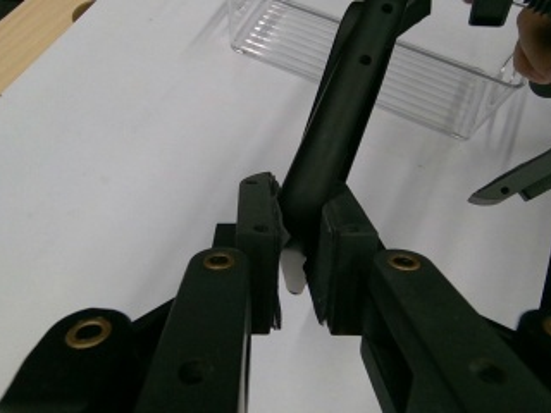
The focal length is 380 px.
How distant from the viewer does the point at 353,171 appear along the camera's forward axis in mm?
329

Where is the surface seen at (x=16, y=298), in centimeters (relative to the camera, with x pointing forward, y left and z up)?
(27.0, 19.2, -6.8)

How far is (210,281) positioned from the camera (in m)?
0.065

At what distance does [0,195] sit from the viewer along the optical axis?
11.88 inches

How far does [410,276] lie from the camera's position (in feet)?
0.205

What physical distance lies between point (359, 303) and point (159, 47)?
1.240 feet

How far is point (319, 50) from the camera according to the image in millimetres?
383

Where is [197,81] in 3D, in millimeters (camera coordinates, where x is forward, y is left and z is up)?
(360, 76, 121)

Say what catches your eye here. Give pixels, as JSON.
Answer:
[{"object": "case", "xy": [336, 129]}]

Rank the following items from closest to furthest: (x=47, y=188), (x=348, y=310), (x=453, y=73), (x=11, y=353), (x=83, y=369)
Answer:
(x=83, y=369) → (x=348, y=310) → (x=11, y=353) → (x=47, y=188) → (x=453, y=73)

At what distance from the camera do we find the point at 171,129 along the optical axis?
0.337m

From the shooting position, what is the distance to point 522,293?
11.56 inches

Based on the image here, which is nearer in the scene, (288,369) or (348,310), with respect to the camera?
(348,310)

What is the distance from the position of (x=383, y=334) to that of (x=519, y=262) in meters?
0.295

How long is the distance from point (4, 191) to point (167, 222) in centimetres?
14.1

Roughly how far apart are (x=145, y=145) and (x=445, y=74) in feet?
0.987

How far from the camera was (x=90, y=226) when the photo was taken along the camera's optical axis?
296 millimetres

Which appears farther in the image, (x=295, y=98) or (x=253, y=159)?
(x=295, y=98)
